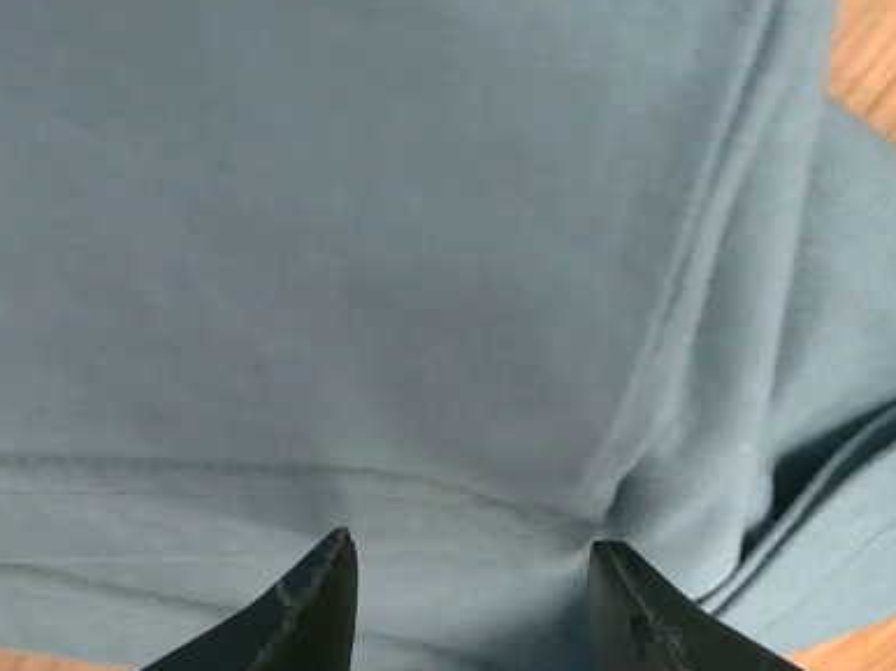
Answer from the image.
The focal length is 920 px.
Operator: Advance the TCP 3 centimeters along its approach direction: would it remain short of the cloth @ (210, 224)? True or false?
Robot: false
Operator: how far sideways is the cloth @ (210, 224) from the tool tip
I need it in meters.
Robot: 0.033 meters to the left
